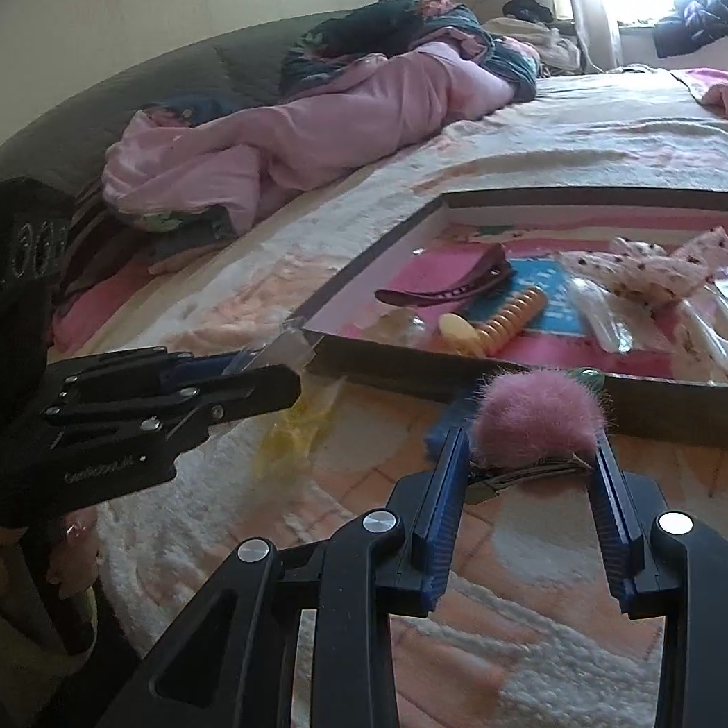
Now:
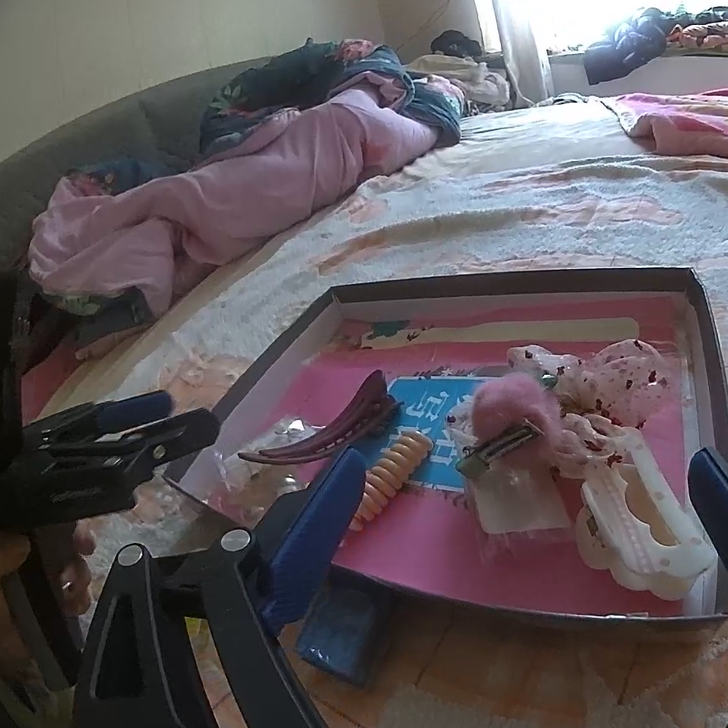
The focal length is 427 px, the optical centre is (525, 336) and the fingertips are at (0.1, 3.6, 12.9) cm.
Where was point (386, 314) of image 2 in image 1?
[491, 219]
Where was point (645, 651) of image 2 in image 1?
out of view
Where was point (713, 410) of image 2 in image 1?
out of view
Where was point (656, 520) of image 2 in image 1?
out of view
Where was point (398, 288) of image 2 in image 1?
[505, 196]
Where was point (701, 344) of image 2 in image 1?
out of view
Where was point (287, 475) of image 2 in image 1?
[414, 317]
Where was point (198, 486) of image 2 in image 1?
[326, 326]
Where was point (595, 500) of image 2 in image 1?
[689, 325]
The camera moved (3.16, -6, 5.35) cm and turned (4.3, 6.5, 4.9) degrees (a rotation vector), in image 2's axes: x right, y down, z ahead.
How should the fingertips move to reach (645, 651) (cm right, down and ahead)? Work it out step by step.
In image 1: out of view, so can't triangulate
Estimated depth: about 12.3 cm
Right of the camera: about 4.5 cm
Down from the camera: about 11.8 cm
Offset = (right, down, depth) - fingertips = (4.5, 11.8, 12.3) - (0.1, 3.6, 12.9) = (4.4, 8.2, -0.6) cm
Between the fingers? no
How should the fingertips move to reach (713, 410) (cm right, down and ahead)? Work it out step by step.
In image 1: out of view, so can't triangulate
Estimated depth: about 18.8 cm
Right of the camera: about 9.0 cm
Down from the camera: about 3.5 cm
Offset = (right, down, depth) - fingertips = (9.0, 3.5, 18.8) - (0.1, 3.6, 12.9) = (8.9, -0.1, 5.9) cm
Between the fingers? no
